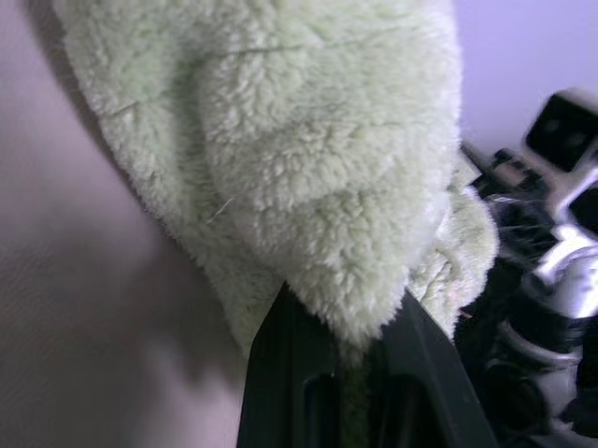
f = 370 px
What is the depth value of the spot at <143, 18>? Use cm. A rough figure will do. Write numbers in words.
six centimetres
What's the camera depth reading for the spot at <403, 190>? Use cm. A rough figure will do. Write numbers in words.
seven centimetres
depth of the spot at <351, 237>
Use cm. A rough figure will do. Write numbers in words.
six centimetres
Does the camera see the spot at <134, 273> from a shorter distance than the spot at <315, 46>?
no
